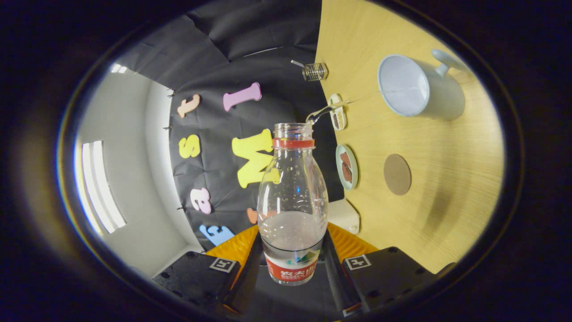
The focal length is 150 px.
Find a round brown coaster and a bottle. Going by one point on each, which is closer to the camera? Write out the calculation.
Round brown coaster: pixel (397, 174), depth ≈ 26.1 cm
Bottle: pixel (292, 201), depth ≈ 9.2 cm
Compare the depths: 9.2 < 26.1
Closer: bottle
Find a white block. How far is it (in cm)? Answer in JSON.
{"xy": [344, 215], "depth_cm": 51.7}
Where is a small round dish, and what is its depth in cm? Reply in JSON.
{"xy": [346, 167], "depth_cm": 56.3}
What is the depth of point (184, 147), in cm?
102.9
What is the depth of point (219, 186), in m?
0.99
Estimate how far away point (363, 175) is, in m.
0.45
